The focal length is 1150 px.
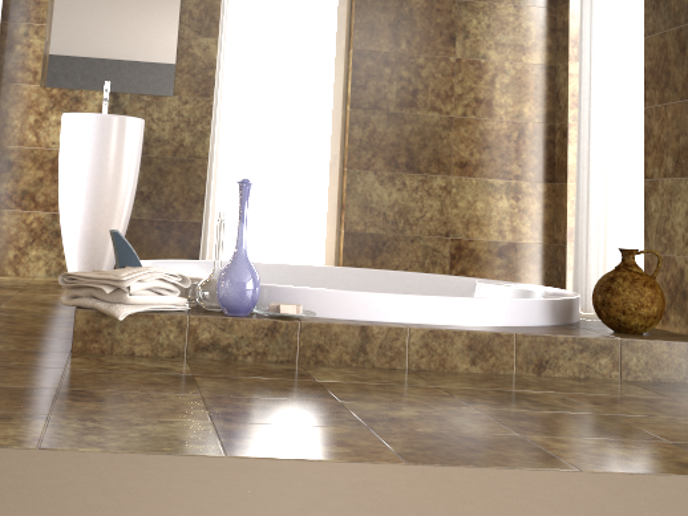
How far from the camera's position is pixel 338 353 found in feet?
11.8

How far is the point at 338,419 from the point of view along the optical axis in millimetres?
2671

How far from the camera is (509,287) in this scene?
4.98m

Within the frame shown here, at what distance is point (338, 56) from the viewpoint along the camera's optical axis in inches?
272

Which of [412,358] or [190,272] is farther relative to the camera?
[190,272]

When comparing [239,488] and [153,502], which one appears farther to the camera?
[239,488]

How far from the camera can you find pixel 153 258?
6651 mm

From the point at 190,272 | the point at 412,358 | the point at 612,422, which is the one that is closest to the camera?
the point at 612,422

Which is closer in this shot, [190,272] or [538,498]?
[538,498]

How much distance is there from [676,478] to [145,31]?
16.0ft

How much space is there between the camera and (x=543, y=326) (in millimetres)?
3992

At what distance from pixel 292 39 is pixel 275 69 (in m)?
0.21

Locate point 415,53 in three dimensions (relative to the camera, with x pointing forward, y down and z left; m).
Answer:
(6.89, -1.22, -0.44)

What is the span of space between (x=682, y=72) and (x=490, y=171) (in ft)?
5.65

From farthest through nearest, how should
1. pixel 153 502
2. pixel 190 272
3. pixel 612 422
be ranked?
pixel 190 272 → pixel 612 422 → pixel 153 502

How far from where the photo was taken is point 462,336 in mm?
3671

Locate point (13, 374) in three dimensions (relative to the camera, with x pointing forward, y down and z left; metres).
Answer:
(2.95, 0.28, 0.82)

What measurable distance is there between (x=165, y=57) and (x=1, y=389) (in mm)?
4139

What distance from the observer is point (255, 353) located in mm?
3554

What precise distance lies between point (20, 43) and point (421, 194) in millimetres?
2513

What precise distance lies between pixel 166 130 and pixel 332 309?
3169 millimetres

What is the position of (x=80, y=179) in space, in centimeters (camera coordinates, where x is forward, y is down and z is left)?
(615, -41, 141)

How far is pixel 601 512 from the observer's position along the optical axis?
2.02 meters
